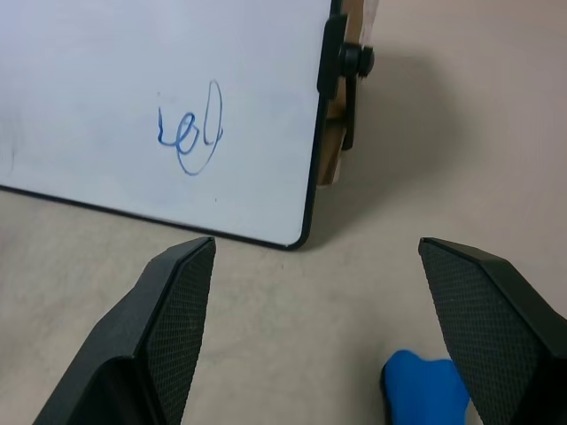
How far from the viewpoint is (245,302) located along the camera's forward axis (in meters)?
0.188

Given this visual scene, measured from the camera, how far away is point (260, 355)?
17.0 centimetres

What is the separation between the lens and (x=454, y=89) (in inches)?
11.53

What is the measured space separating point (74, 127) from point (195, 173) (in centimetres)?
7.8

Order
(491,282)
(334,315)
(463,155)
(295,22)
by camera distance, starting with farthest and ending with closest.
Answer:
1. (463,155)
2. (334,315)
3. (295,22)
4. (491,282)

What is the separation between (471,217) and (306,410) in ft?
0.497

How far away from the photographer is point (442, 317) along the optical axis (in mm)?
91

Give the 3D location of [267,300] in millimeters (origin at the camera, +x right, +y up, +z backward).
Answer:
(-6, -48, -189)

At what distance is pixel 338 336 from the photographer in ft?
0.575

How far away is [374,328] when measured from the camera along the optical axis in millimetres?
177

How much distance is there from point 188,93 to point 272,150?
0.172ft

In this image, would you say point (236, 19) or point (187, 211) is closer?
point (236, 19)

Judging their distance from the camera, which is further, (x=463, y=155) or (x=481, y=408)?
(x=463, y=155)

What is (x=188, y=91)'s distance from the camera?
0.591 ft

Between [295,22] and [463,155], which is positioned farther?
[463,155]

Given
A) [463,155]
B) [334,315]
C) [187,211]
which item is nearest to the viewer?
[334,315]

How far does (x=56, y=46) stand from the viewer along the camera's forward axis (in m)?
0.183

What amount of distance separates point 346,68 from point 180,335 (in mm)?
137

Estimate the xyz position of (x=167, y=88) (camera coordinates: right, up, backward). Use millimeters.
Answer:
(-58, 65, -181)

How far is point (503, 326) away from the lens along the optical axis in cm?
6.6

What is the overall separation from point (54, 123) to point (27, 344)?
0.125 m

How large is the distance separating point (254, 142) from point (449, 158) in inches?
5.81

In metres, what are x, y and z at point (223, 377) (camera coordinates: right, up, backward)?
(-0.026, -0.078, -0.164)
